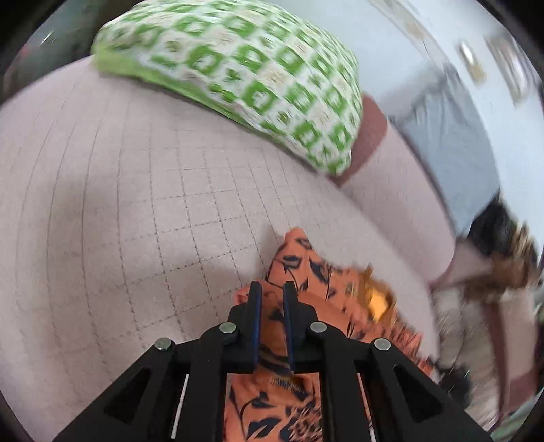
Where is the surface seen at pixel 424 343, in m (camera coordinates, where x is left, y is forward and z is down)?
(-0.474, 0.448, 0.339)

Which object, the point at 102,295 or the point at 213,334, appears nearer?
the point at 213,334

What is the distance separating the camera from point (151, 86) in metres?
0.23

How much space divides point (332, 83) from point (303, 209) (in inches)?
8.55

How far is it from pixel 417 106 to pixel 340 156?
1.442 ft

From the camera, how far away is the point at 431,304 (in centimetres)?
65.1

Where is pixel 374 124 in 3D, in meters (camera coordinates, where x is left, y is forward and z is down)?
(-0.261, 0.427, -0.277)

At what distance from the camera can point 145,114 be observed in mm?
203

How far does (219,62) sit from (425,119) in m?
0.60

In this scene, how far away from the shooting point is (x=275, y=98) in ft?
0.82

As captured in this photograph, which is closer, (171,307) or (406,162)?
(171,307)

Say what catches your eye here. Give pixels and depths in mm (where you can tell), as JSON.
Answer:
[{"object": "orange tag", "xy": [377, 303], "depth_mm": 313}, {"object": "quilted beige sofa seat", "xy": [136, 211], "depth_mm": 156}, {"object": "grey cushion", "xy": [452, 143]}]

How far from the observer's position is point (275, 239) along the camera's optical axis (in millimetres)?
251

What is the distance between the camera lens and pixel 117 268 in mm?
127

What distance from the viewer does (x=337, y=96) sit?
0.27 meters

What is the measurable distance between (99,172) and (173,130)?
11.6 cm

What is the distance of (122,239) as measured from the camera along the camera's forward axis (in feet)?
0.46

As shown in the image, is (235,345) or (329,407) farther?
(235,345)
